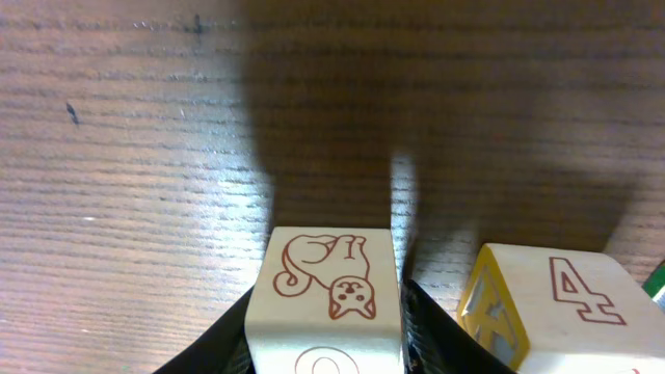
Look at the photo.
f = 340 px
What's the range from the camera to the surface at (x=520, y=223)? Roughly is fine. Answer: Around 0.08 m.
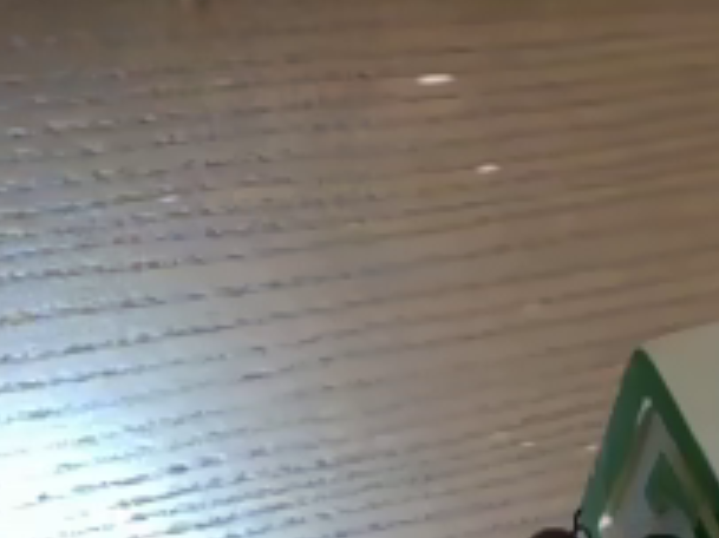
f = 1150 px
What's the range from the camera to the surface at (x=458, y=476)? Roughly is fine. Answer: Around 0.21 m.
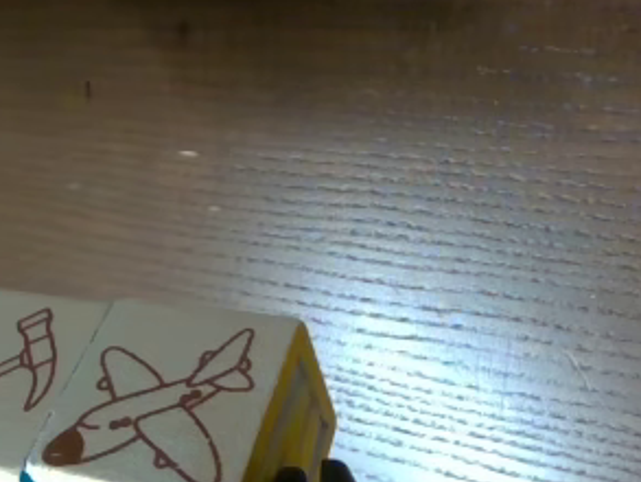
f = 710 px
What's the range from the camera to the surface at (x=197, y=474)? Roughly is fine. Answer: Around 0.09 m.
